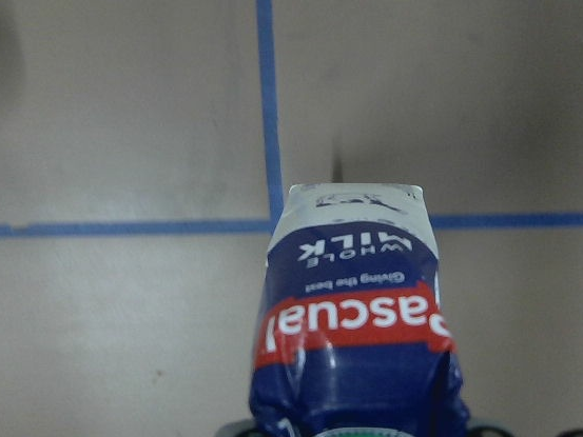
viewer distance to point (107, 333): 0.365 meters
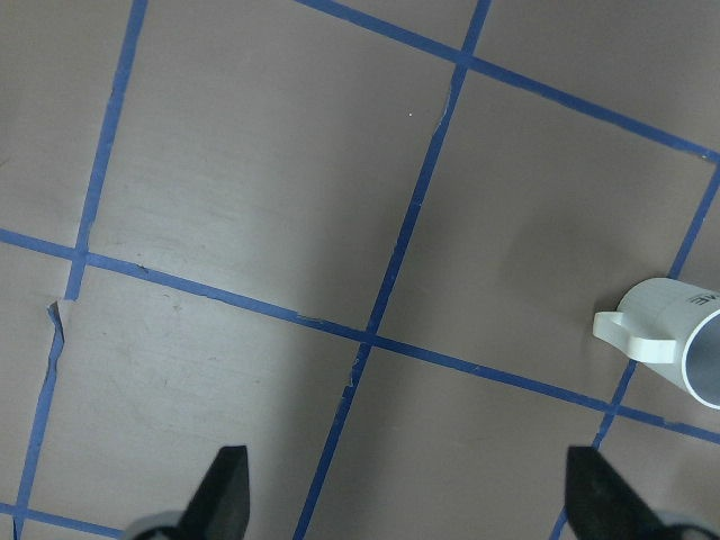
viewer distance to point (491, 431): 0.479 meters
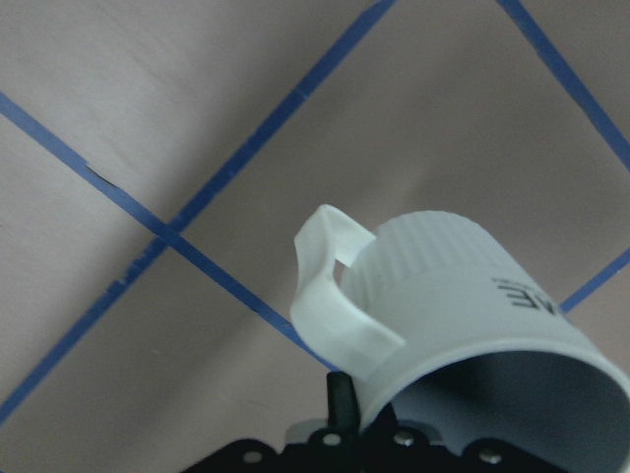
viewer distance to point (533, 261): 0.293 meters
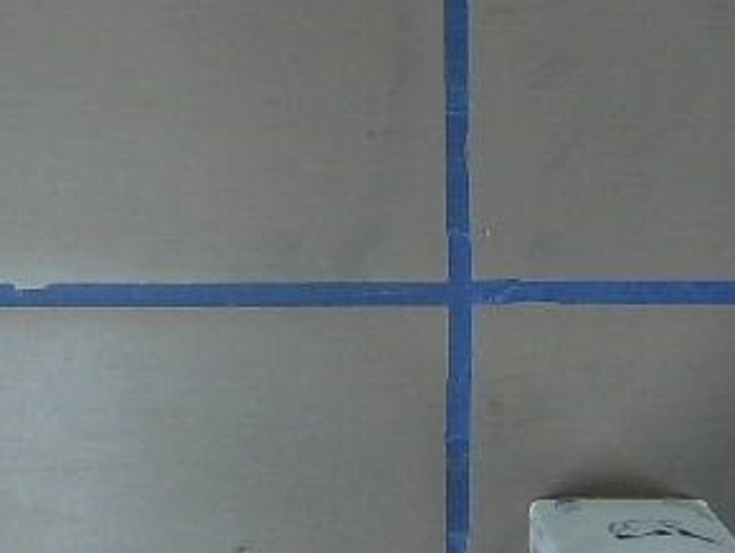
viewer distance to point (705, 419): 0.507 meters
